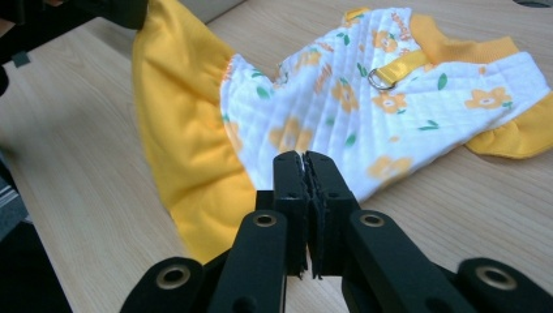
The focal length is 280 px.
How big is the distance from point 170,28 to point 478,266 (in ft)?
0.66

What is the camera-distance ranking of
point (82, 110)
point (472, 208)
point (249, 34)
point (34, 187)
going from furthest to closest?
1. point (249, 34)
2. point (82, 110)
3. point (34, 187)
4. point (472, 208)

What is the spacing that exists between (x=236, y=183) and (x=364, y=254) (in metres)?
0.12

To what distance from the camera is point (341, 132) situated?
8.38 inches

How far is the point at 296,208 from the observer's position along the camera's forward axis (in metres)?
0.08

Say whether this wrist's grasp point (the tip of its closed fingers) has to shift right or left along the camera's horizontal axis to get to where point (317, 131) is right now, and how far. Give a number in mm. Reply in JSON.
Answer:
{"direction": "right", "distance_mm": 21}

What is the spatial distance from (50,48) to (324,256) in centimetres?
55.7

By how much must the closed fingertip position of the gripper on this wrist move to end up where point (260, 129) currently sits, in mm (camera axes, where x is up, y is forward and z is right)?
(24, 74, -19)

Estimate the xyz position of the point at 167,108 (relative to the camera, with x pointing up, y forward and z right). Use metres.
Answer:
(0.030, 0.178, -0.068)

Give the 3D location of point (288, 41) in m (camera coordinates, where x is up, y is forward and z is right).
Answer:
(0.139, 0.341, 0.016)

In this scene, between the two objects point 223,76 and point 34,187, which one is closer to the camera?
point 223,76

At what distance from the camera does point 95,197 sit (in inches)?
9.38

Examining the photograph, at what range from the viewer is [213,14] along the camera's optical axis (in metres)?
0.40

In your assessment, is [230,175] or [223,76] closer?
[230,175]

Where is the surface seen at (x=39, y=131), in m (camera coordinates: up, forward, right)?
(0.028, 0.311, -0.261)

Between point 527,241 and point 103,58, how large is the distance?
1.600 ft

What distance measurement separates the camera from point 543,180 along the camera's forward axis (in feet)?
0.61

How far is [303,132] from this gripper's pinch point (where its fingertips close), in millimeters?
91

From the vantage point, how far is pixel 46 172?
0.879ft

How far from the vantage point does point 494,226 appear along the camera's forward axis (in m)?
0.17

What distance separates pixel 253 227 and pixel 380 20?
27.7 centimetres

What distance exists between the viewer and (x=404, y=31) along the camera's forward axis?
0.27 metres

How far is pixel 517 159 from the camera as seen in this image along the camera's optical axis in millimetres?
198

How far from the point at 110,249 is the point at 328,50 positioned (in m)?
0.23

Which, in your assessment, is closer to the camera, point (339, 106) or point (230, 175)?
point (230, 175)

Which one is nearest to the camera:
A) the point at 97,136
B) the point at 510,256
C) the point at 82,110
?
the point at 510,256

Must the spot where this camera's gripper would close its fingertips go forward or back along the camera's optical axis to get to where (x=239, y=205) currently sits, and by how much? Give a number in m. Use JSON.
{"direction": "forward", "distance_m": 0.056}
